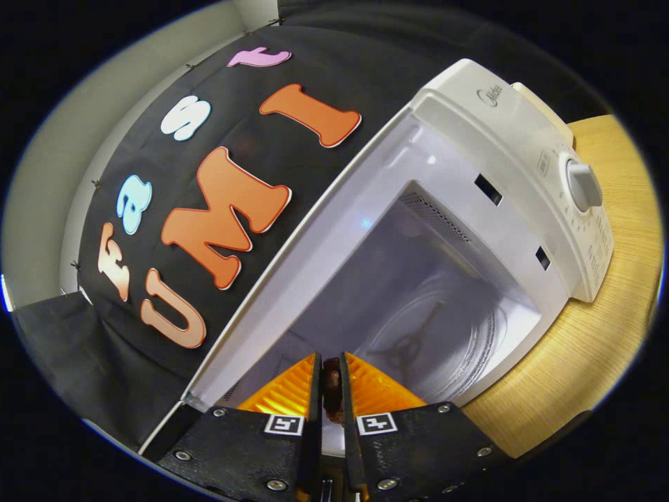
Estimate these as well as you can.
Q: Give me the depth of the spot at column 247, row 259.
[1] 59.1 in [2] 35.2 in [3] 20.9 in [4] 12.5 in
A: 3
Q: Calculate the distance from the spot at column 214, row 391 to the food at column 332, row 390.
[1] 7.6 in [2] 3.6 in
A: 2
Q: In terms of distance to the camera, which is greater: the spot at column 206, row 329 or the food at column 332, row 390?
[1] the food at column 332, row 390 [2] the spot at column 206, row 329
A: 2
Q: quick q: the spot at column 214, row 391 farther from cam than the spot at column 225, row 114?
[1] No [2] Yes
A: 1
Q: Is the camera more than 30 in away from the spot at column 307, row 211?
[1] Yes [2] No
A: 2
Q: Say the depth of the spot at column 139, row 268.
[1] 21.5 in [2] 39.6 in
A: 1
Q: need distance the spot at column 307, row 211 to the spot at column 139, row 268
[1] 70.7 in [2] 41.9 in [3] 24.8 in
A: 3
